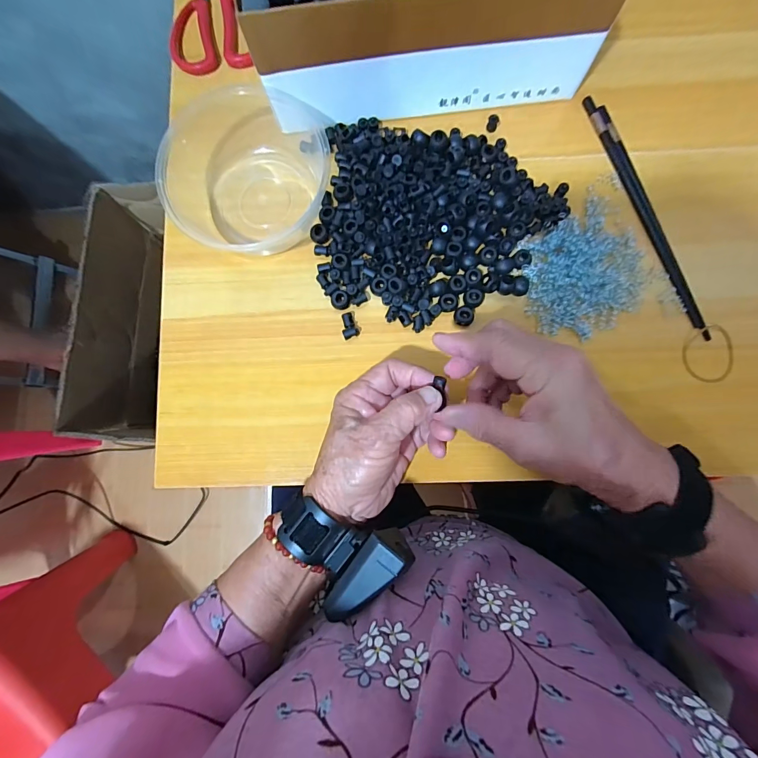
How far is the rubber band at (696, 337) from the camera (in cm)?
33.5
